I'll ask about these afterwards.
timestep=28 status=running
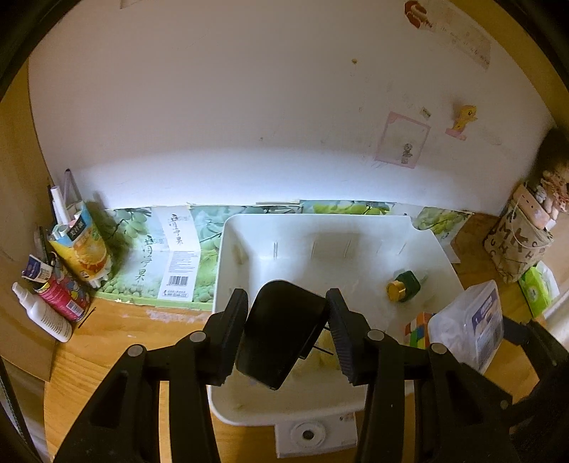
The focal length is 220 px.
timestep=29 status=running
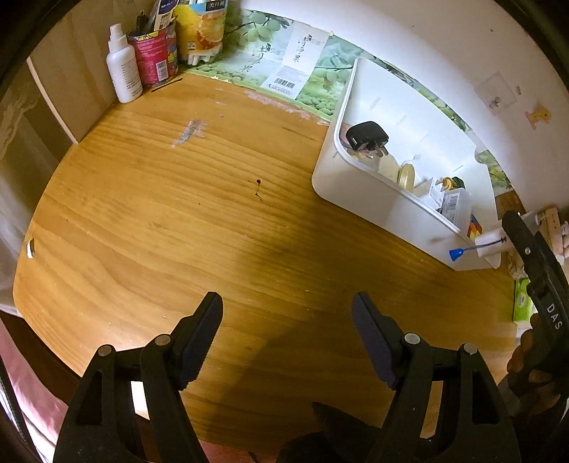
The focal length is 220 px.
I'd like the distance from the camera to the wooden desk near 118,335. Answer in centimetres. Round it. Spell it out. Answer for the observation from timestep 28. twenty-three centimetres
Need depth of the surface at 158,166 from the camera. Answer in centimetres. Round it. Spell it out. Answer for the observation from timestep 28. twenty-four centimetres
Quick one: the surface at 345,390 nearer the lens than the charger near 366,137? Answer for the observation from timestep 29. yes
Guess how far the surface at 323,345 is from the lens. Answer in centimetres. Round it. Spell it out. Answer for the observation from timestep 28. twenty-two centimetres
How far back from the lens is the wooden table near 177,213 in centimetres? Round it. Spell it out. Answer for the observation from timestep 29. twenty centimetres
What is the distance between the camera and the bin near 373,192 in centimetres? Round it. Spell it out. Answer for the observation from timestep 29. nineteen centimetres
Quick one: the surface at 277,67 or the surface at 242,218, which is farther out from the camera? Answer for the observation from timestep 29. the surface at 277,67
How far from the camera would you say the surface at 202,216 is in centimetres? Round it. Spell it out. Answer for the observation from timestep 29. twenty-one centimetres
